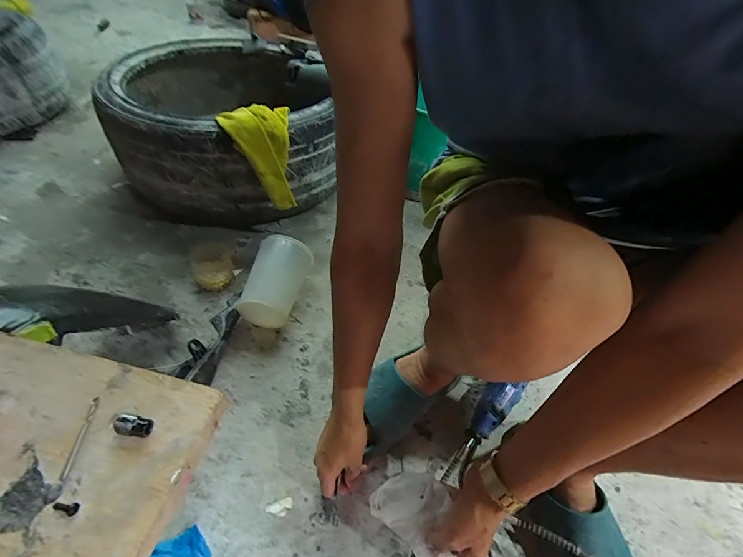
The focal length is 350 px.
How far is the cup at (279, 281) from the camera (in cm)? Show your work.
Edges: (293, 237), (258, 327)
Actual size ≈ 19.5 cm
Size in the image = √((293 − 258)² + (327 − 237)²) = 97 px
Depth = focal length × actual size / size in the image = 350 × 19.5 / 97 = 70.4 cm
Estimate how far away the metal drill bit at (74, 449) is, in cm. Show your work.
Edges: (93, 398), (60, 510)
Actual size ≈ 6.3 cm
Size in the image = √((93 − 60)² + (510 − 398)²) = 117 px
Depth = focal length × actual size / size in the image = 350 × 6.3 / 117 = 18.8 cm
